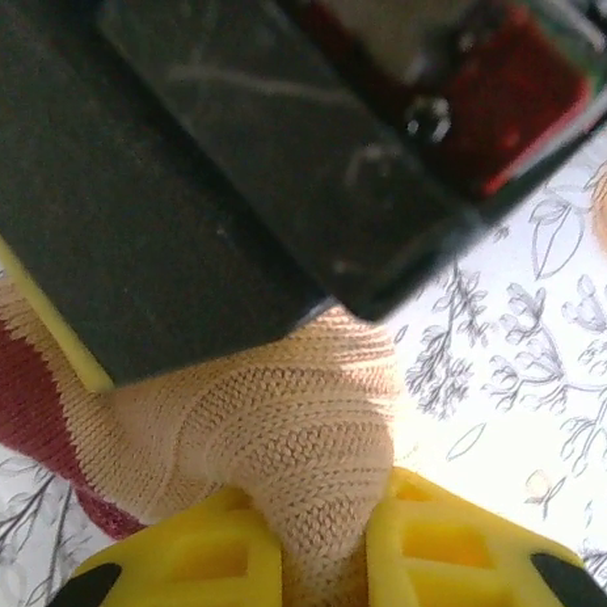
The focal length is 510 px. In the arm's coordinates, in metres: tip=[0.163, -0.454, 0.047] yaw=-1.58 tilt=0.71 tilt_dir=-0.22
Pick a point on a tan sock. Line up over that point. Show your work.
Tan sock: pixel (299, 446)
Going straight down, the gripper lands at: (324, 502)
Offset right in the picture ≈ -0.008 m
Offset up in the picture ≈ 0.010 m
Picture right, in the arm's axes = (cos(yaw), sin(yaw)) = (cos(-1.58), sin(-1.58)) = (-0.009, -1.000)
Picture up, in the arm's axes = (-sin(yaw), cos(yaw)) = (1.000, -0.009)
Move = offset right × picture right + offset up × picture up = -0.008 × (-0.009, -1.000) + 0.010 × (1.000, -0.009) = (0.010, 0.008) m
Target = tip + move = (0.163, -0.454) + (0.010, 0.008) = (0.173, -0.446) m
Distance to move = √(0.010² + 0.008²) = 0.013 m
Lined up to begin with (within 0.02 m)? 0.013 < 0.02, so yes
